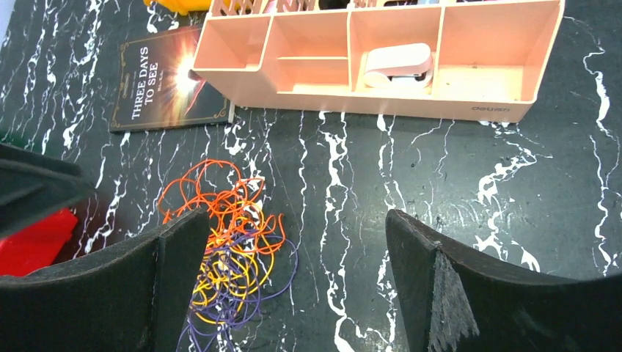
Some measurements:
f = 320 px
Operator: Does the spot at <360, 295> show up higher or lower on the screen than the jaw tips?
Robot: The spot at <360, 295> is lower in the photo.
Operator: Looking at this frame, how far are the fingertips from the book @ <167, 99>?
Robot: The book @ <167, 99> is 37.7 centimetres away.
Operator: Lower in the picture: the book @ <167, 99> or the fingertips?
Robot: The fingertips are lower in the picture.
